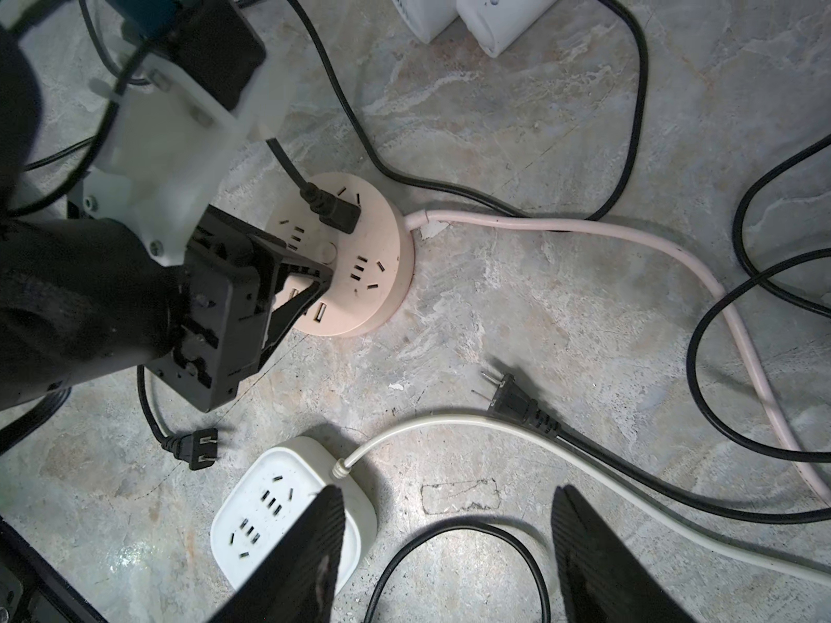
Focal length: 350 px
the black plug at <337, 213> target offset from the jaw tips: 3 in to the left, 1 in up, 7 in forward.
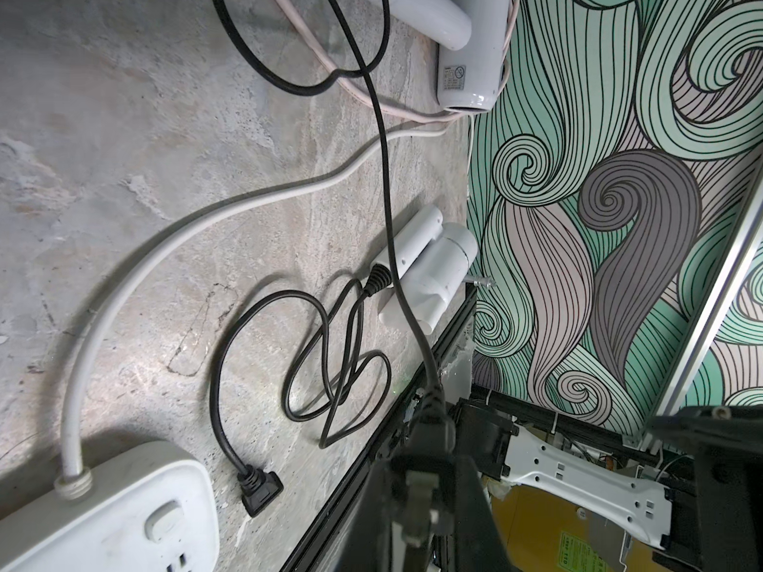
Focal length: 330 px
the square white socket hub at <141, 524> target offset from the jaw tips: 5 in to the left, 3 in down, 1 in forward.
